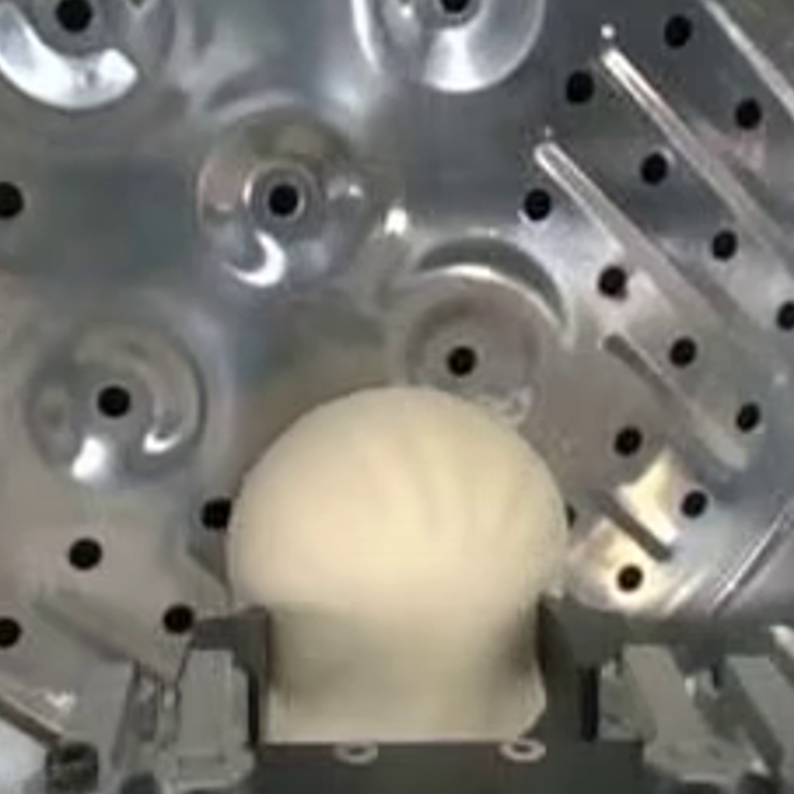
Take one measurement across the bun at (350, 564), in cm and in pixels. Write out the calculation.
Actual size ≈ 6.6 cm
Opposite edges: (229, 564), (557, 564)
Apparent size = 557 - 229 = 328 px
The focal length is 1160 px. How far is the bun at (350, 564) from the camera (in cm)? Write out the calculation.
Distance = focal length · actual size / apparent size = 1160 · 6.6 / 328 = 23.3 cm
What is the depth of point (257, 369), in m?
0.225
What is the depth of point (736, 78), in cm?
24.3
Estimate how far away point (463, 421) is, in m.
0.234
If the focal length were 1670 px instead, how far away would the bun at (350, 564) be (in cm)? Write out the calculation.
Distance = focal length · actual size / apparent size = 1670 · 6.6 / 328 = 33.6 cm
